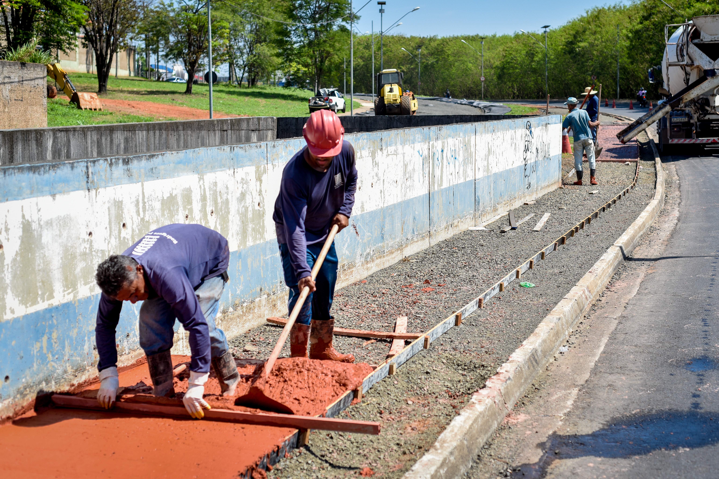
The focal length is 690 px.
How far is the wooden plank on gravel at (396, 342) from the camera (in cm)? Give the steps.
Endpoints: (404, 316), (394, 355)
Physical size ~ 32.1 cm
Size in pixels = sqrt((404 - 394)**2 + (355 - 316)**2) = 40 px
Distance = focal length * physical size / size in pixels = 690 * 32.1 / 40 = 553.7 cm
